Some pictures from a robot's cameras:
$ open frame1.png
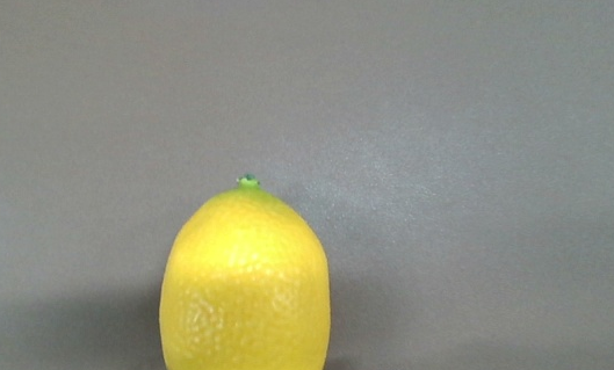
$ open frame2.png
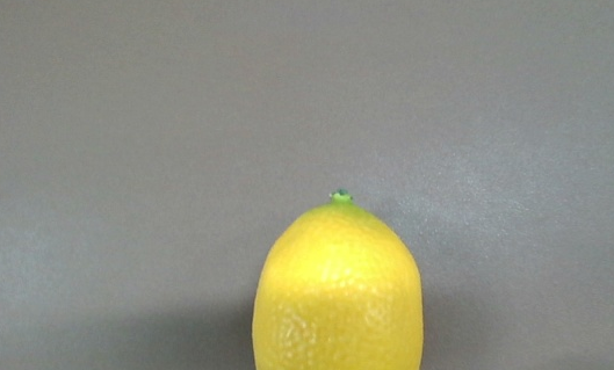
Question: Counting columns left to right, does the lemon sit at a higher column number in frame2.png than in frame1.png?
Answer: yes

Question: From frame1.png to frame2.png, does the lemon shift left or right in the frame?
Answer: right

